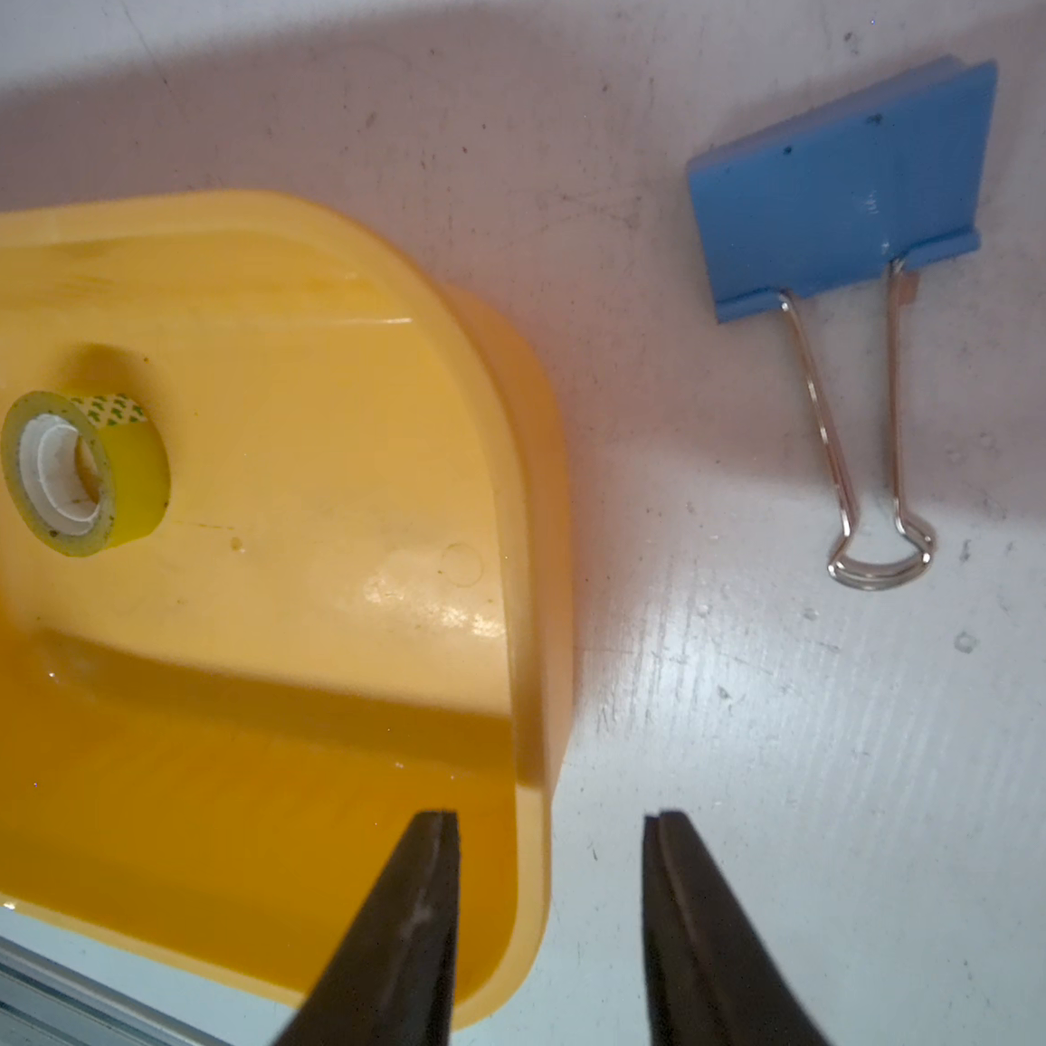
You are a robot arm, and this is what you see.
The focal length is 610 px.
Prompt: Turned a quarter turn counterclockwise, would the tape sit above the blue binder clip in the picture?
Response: no

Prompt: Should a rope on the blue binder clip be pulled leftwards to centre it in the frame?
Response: yes

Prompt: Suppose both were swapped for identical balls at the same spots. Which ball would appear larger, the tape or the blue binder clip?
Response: the blue binder clip

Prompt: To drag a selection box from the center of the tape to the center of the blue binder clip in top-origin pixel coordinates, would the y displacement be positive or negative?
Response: negative

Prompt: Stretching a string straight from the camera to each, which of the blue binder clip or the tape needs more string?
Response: the tape

